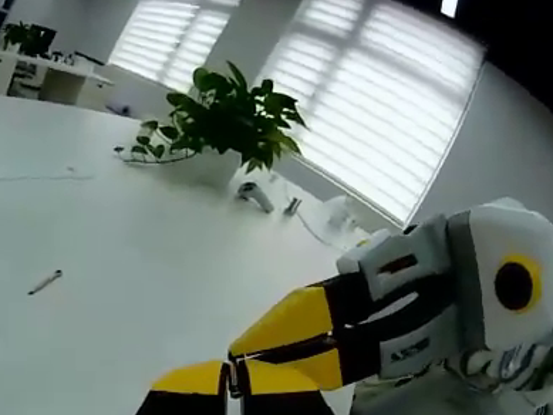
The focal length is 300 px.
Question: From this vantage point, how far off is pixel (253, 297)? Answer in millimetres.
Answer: approx. 441 millimetres

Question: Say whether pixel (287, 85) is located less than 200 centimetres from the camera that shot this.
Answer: no

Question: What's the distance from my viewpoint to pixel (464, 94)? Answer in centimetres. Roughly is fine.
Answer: approx. 206 centimetres

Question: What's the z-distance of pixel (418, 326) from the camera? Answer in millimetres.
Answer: approx. 137 millimetres

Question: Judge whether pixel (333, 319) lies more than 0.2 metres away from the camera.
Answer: no

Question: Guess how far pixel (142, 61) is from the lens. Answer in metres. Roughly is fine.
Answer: approx. 3.15 metres

